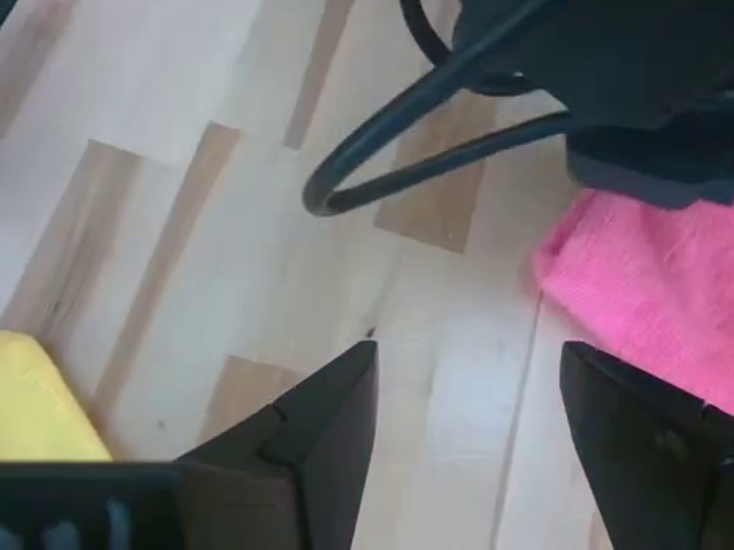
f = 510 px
Suppose the image is cut in two down the middle and only the right piece is saved. Is the part of the yellow towel at <3, 415> in the saved piece? no
Is there more horizontal room between the yellow towel at <3, 415> and the left edge of the photo than between it and the right edge? no
